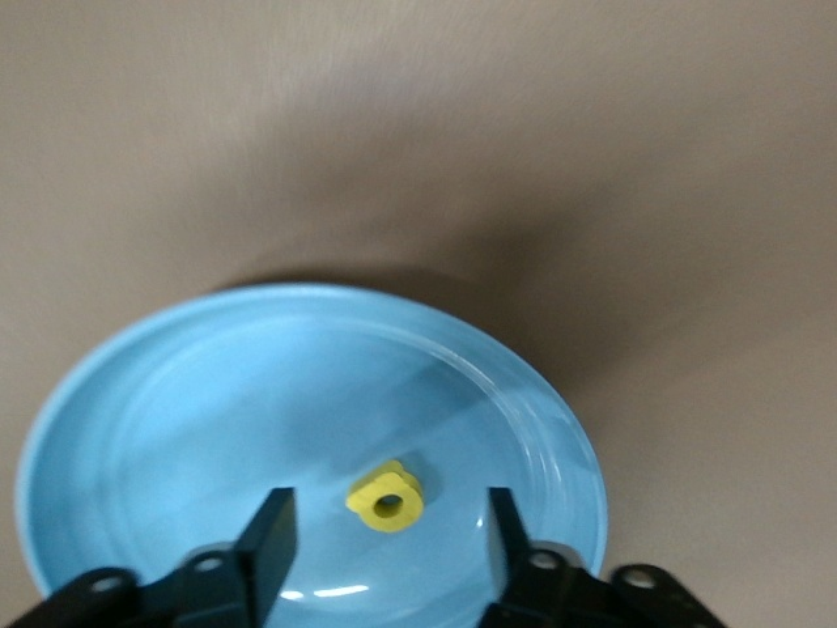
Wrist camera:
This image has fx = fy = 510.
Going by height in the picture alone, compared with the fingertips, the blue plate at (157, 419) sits higher.
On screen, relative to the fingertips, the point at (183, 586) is lower.
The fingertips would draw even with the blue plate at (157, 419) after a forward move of 0.5 inches.
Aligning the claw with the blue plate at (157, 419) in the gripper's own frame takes 3.2 inches to the left and 1.0 inches up.
